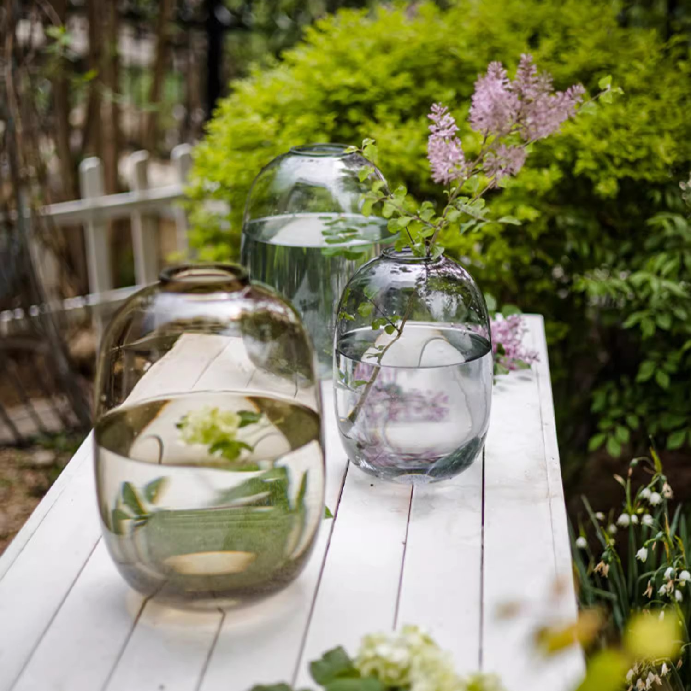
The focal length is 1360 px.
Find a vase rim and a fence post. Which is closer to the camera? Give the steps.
Vase rim: at (204, 277), depth ≈ 130.6 cm
Fence post: at (95, 228), depth ≈ 363.6 cm
Depths: 130.6 < 363.6
Answer: vase rim
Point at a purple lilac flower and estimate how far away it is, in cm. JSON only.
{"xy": [522, 102], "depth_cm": 158.2}
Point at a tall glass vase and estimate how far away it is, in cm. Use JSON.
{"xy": [312, 233], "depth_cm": 182.5}
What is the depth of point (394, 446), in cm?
150.2
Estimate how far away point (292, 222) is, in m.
1.849
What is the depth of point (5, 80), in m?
2.827
